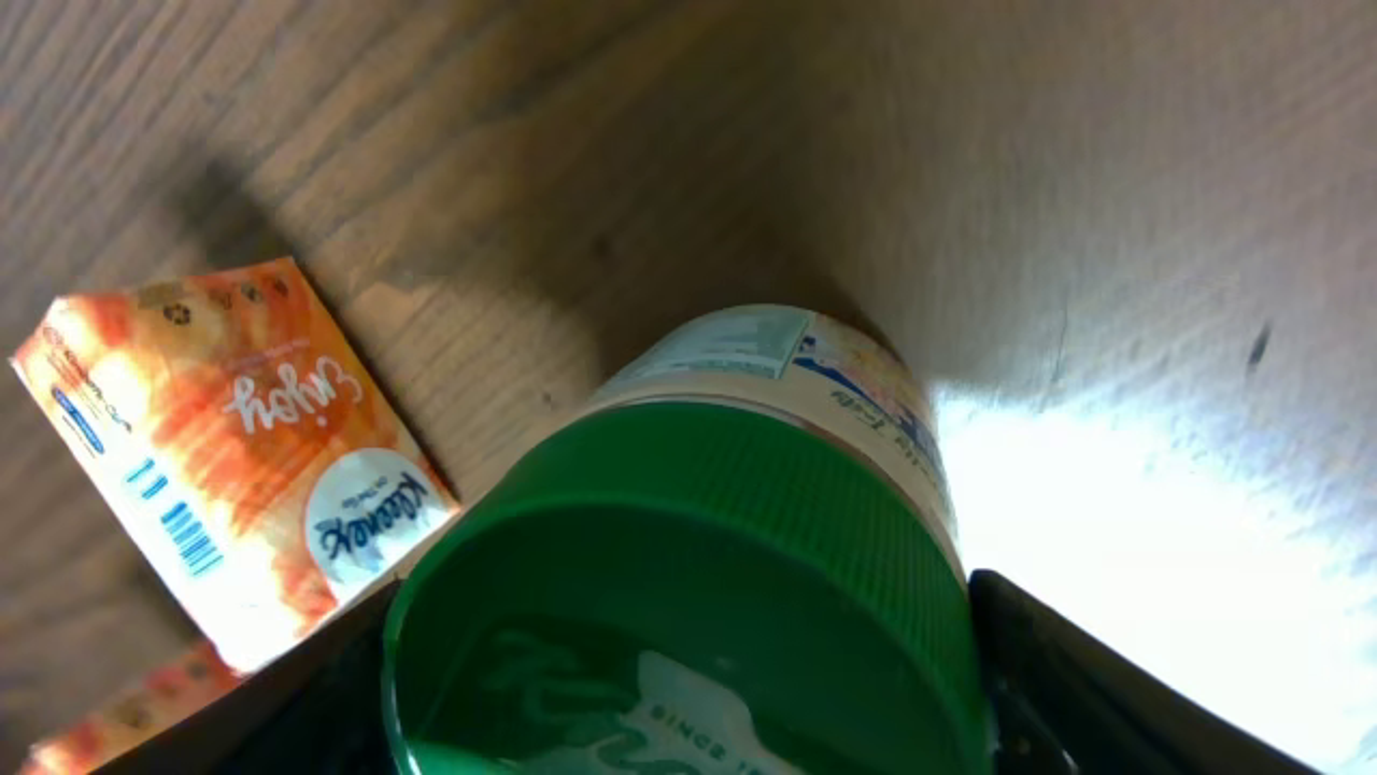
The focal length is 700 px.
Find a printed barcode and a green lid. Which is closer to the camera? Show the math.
Printed barcode: at (194, 541), depth: about 13.0 cm
Green lid: at (685, 528), depth: about 6.3 cm
Comparison: 6.3 < 13.0
Answer: green lid
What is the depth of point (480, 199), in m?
0.15
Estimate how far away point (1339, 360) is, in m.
0.12
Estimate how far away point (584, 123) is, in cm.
13.9
